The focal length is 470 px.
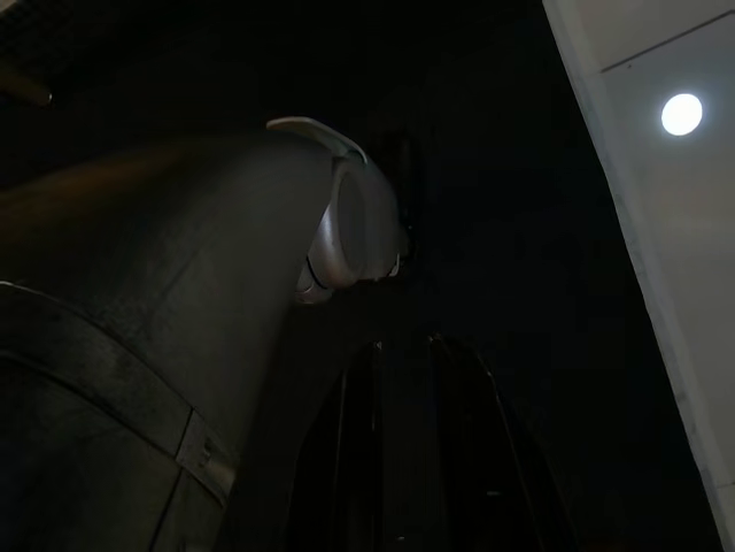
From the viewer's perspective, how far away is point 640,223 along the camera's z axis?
0.553m

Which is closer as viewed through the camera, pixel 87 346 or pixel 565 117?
pixel 87 346

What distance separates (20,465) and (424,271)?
1.727 feet

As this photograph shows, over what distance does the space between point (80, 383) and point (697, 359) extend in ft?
2.154

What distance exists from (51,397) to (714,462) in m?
0.715

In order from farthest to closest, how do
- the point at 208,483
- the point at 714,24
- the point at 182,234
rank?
the point at 714,24 → the point at 182,234 → the point at 208,483

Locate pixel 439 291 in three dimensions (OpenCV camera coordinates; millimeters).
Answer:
(91, 28, 592)

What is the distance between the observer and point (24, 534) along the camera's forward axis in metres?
0.080

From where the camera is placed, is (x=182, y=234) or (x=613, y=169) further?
(x=613, y=169)

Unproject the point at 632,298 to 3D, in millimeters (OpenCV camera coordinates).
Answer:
(320, 35, 561)

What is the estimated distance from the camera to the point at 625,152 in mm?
545

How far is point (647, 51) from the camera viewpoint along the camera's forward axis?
527 mm

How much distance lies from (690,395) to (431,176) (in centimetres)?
41.4

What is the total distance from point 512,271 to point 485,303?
0.051m

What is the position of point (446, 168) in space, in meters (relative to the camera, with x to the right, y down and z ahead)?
(0.097, -0.125, 0.578)

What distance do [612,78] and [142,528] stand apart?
2.020ft

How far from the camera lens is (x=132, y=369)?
0.105 meters

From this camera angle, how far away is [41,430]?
0.297 feet

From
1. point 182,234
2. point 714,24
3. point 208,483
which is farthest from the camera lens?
point 714,24

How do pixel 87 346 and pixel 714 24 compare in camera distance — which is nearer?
pixel 87 346

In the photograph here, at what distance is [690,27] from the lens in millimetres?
515

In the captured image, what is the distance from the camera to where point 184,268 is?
4.63 inches

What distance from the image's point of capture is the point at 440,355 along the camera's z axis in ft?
0.324
